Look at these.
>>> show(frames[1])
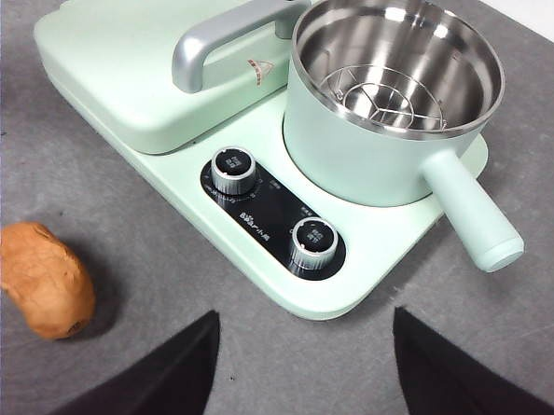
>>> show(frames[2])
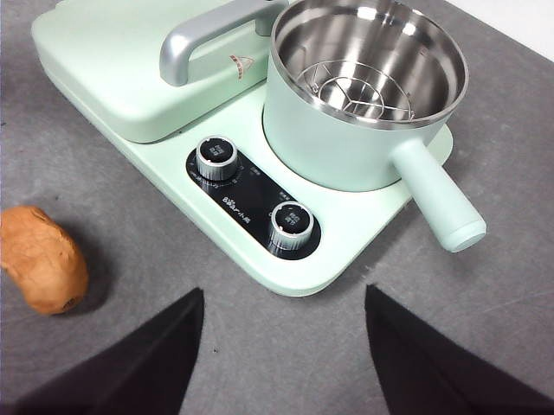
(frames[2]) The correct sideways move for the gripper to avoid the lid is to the right.
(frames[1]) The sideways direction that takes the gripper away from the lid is right.
